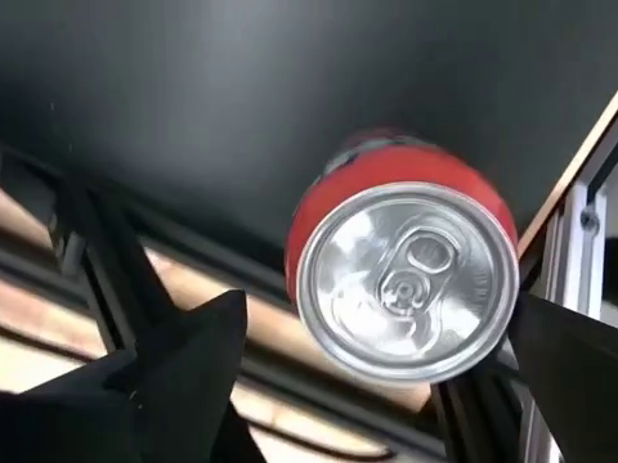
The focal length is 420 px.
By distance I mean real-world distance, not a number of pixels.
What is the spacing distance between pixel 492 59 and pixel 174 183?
6.95 inches

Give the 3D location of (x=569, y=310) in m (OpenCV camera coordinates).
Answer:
(0.056, 0.017, 0.085)

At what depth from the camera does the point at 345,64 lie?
20.5 cm

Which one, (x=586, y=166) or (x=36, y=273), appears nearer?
(x=586, y=166)

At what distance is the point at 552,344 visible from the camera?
8.1cm

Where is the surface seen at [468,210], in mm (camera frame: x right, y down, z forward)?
(37, -5, 95)

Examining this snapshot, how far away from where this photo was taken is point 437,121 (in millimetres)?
208

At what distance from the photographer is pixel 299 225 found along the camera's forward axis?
11.0 centimetres

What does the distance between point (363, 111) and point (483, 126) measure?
61 millimetres

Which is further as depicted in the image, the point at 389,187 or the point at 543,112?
the point at 543,112

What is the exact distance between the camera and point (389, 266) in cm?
10.2

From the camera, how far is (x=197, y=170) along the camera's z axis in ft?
0.761

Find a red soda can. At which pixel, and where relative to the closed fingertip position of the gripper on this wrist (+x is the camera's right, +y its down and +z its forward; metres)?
[404,278], offset (0.006, -0.009, -0.007)

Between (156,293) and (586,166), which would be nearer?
(156,293)

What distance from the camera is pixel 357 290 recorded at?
0.105 m

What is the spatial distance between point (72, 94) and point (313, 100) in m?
0.126

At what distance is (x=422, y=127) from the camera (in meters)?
0.210
